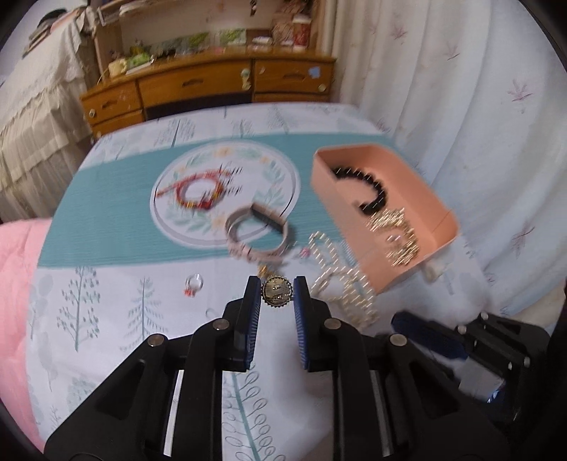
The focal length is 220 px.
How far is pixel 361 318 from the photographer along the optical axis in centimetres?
18.1

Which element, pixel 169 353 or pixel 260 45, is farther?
pixel 260 45

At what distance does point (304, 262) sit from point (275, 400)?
0.14 metres

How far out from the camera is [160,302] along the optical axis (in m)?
0.18

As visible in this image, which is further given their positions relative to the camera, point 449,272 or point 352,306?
point 449,272

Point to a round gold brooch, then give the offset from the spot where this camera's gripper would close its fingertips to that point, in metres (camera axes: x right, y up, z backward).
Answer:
[276, 297], offset (0.000, -0.007, 0.011)

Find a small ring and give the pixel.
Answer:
(194,284)

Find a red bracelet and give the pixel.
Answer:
(198,192)

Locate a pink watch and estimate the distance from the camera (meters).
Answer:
[259,232], 0.238 meters

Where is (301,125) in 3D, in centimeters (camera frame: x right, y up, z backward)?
(4.5, 19.0, -39.5)

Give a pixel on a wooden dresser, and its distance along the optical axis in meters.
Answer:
[213,85], 0.744 meters

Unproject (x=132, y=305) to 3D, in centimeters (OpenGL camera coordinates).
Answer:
(-14.9, -8.4, -17.6)

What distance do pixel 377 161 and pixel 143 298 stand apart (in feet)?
1.17

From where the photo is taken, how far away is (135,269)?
0.20 m

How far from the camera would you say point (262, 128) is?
38.0 centimetres

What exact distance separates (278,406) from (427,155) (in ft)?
2.00

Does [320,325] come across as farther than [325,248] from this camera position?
No

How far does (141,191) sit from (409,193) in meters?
0.39

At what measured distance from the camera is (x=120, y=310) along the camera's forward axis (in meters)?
0.17

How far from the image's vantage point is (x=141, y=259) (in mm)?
208

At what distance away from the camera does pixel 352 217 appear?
209 mm

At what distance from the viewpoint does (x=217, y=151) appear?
0.33 metres
